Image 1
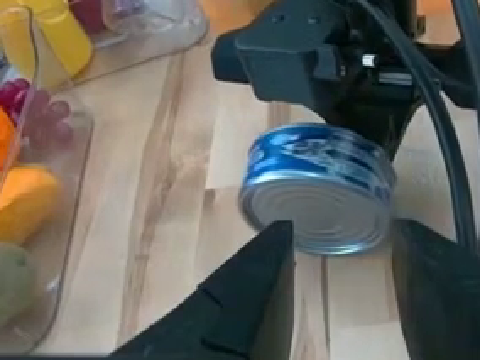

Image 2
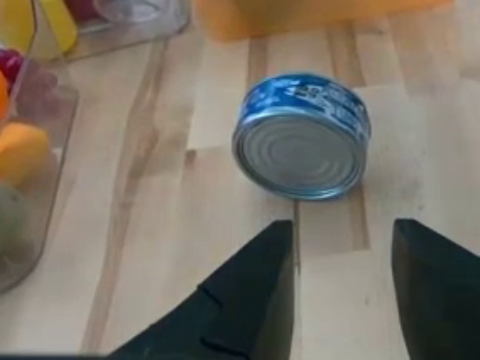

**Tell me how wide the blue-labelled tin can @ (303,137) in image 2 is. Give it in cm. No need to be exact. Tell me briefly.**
Something like 8 cm.

